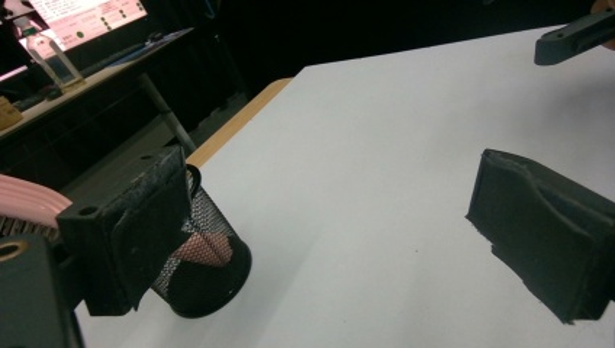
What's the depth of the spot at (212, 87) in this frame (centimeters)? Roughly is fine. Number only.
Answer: 248
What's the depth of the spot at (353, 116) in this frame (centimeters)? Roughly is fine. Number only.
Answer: 43
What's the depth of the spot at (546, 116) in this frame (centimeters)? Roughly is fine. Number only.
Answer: 30
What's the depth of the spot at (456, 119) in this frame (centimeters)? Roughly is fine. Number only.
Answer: 35
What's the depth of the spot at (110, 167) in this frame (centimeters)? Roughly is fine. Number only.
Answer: 157
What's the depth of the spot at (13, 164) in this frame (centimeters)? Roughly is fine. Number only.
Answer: 133
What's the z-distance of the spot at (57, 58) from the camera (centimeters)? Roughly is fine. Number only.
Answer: 109
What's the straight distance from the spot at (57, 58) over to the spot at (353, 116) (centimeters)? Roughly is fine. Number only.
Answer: 119
